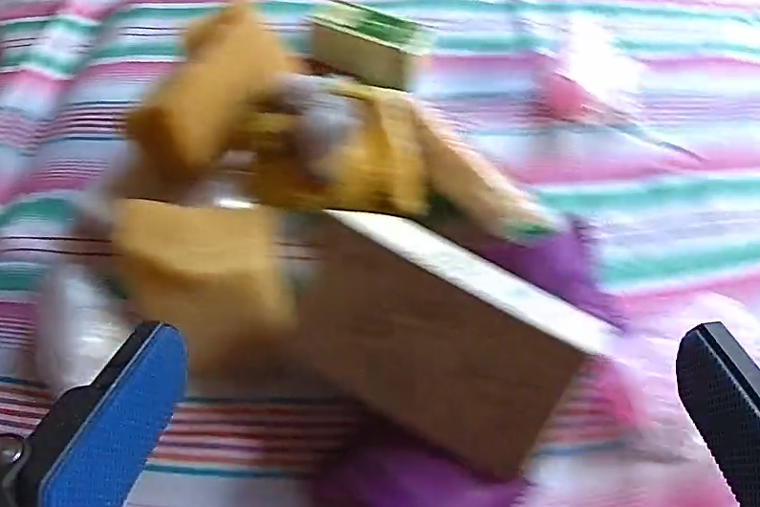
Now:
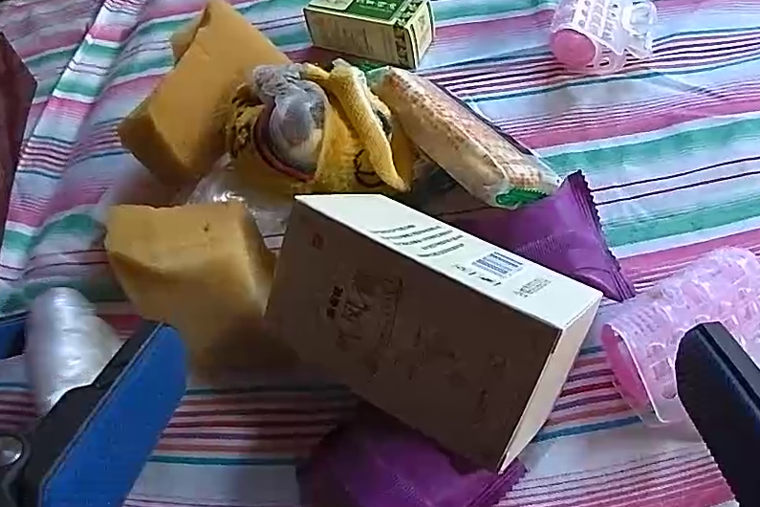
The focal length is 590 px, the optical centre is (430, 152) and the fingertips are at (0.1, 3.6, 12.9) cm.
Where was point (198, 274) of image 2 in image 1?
[225, 279]
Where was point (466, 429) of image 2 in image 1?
[489, 445]
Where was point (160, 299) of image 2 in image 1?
[175, 301]
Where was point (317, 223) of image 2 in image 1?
[352, 240]
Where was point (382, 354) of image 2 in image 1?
[411, 371]
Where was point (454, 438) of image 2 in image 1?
[476, 453]
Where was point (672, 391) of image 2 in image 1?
[663, 417]
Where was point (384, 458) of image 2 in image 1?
[398, 471]
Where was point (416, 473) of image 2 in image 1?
[430, 486]
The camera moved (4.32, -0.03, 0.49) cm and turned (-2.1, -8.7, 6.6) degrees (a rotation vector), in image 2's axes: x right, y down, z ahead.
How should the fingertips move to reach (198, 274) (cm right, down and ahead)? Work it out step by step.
In image 1: (225, 279)
Lens distortion: large, but it mostly cancels out here
With the camera's turn undone = (225, 279) rotated by (2.1, 8.7, -6.6) degrees = (336, 269)
Disparity in x = 336 - 198 = 138 px
Pixels from centre = 336 - 430 = -94 px
Depth = (focal length * move right - pixels from centre * move ahead) / disparity = (590 * 4.32 - (-94) * 0.49) / 138 = (2548.8 - (-46.06)) / 138 = 2594.86 / 138 = 18.8 cm
Right of the camera: about -8.0 cm
Down from the camera: about 4.2 cm
Offset = (right, down, depth) - fingertips = (-8.0, 4.2, 18.8) - (0.1, 3.6, 12.9) = (-8.1, 0.6, 5.9) cm
Would the fingertips close on that exact spot? no
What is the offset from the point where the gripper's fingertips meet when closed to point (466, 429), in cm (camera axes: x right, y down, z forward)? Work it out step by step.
In image 1: (489, 445)
Lens distortion: large, but it mostly cancels out here
With the camera's turn undone = (489, 445) rotated by (2.1, 8.7, -6.6) degrees = (613, 413)
Disparity in x = 613 - 466 = 147 px
Pixels from centre = 613 - 430 = 183 px
Depth = (focal length * move right - pixels from centre * move ahead) / disparity = (590 * 4.32 - 183 * 0.49) / 147 = (2548.8 - 89.67) / 147 = 2459.13 / 147 = 16.7 cm
Right of the camera: about 1.1 cm
Down from the camera: about 8.5 cm
Offset = (right, down, depth) - fingertips = (1.1, 8.5, 16.7) - (0.1, 3.6, 12.9) = (1.0, 4.9, 3.8) cm
Would the fingertips close on that exact spot? no
